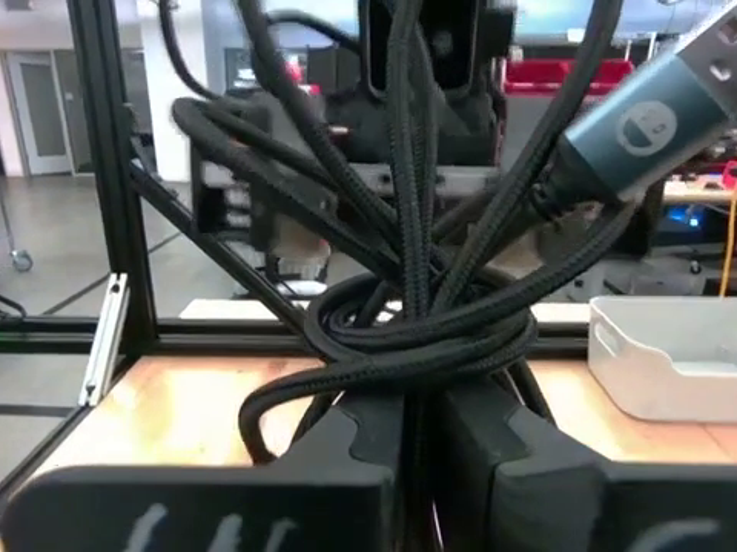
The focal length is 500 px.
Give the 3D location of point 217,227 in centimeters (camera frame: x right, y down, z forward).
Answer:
(-6.0, -1.9, 19.4)

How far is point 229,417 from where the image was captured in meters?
0.48

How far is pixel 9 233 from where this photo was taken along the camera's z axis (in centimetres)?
347.6

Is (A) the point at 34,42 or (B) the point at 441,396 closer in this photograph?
(B) the point at 441,396

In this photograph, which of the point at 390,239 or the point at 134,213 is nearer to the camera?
the point at 390,239

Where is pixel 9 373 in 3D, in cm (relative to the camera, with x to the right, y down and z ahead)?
(-156.6, 42.6, 210.1)

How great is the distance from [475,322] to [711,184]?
8.983 ft

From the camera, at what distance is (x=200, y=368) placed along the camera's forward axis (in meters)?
0.56

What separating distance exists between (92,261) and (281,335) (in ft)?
11.33

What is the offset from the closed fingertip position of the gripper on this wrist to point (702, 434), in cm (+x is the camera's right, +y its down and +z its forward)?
(29.7, 12.6, 34.6)

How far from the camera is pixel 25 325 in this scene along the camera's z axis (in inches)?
24.53

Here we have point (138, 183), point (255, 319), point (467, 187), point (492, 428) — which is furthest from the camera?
point (255, 319)

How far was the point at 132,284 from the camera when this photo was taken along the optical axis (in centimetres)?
56.7

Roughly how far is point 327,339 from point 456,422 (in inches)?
1.23

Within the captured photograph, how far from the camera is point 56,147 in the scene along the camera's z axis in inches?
197.84

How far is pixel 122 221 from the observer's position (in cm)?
54.3

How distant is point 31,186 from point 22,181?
0.11 m

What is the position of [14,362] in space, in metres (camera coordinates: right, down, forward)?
(-1.623, 0.398, 2.206)

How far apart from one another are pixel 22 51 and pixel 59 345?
5.53m

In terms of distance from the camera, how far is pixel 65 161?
508.6cm

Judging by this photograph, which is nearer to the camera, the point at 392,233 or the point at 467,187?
the point at 392,233

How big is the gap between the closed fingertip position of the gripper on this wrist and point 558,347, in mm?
527

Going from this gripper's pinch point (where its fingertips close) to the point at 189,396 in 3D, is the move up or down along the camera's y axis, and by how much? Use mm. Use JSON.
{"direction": "down", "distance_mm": 107}

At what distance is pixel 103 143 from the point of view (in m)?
0.52

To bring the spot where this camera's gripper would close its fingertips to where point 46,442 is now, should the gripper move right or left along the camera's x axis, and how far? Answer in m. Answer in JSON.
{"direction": "left", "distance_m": 0.299}

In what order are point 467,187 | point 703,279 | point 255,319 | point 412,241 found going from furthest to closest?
point 703,279
point 255,319
point 467,187
point 412,241
